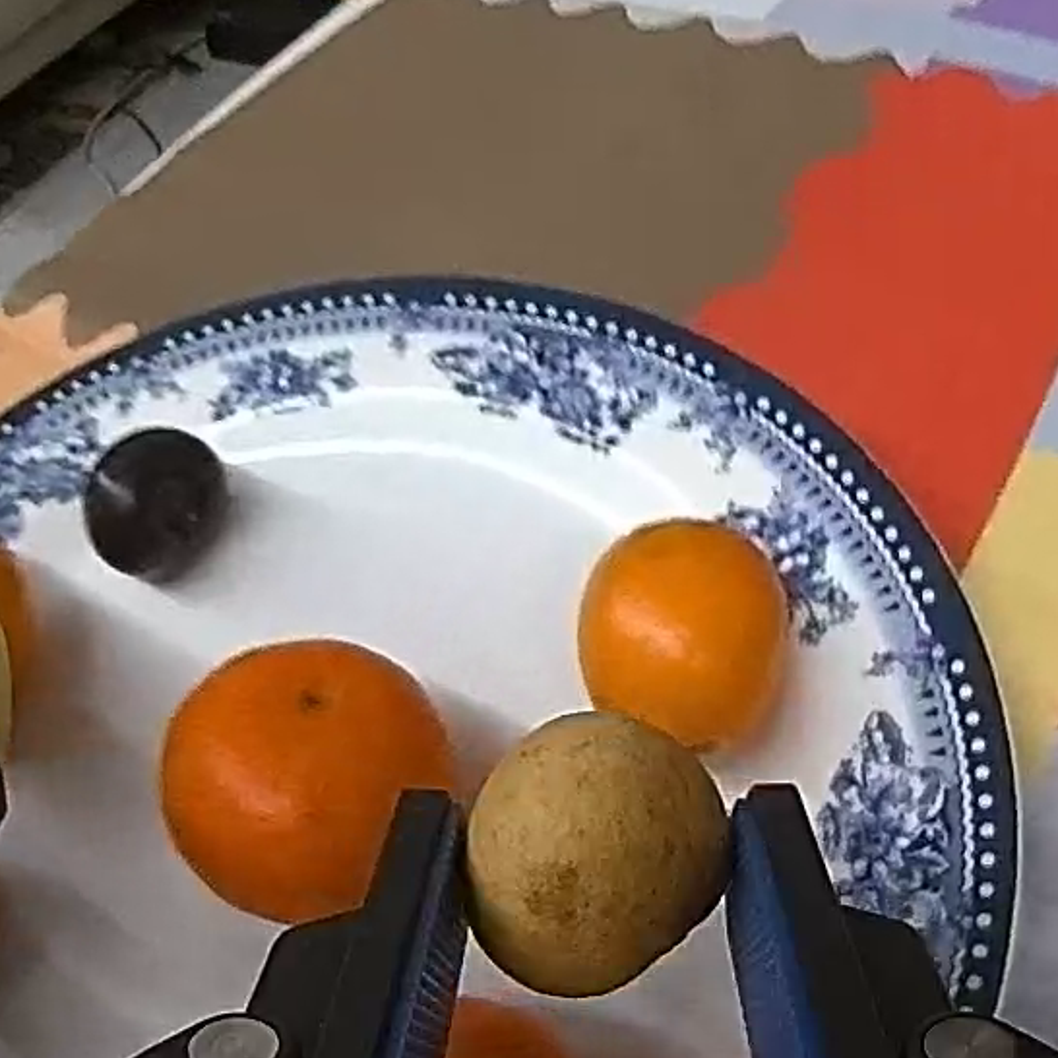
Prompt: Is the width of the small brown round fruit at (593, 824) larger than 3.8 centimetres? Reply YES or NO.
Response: NO

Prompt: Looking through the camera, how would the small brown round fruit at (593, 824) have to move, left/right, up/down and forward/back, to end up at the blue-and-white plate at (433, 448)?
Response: left: 3.0 centimetres, up: 3.9 centimetres and forward: 11.3 centimetres

